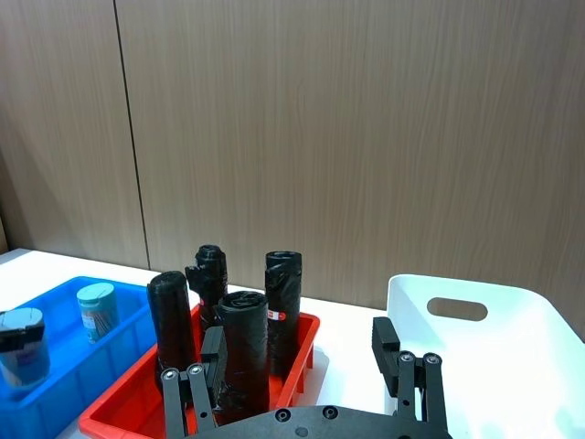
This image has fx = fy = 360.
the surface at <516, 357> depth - 46.9 centimetres.
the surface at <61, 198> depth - 76.1 centimetres.
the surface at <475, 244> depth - 54.8 centimetres.
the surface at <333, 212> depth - 59.9 centimetres.
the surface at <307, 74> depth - 54.7 centimetres.
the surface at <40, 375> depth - 41.2 centimetres.
